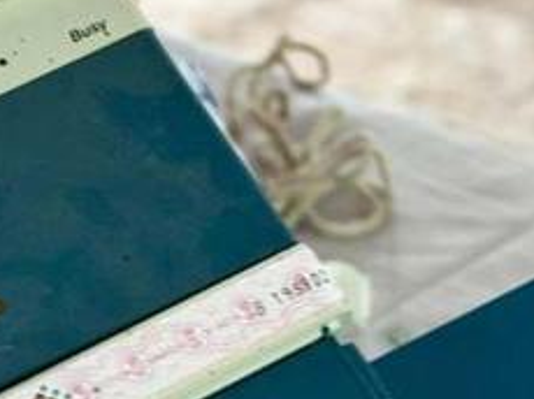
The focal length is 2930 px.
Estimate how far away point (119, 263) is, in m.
0.800
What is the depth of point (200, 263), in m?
0.801
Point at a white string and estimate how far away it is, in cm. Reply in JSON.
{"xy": [314, 156], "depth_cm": 103.2}
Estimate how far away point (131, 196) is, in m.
0.809
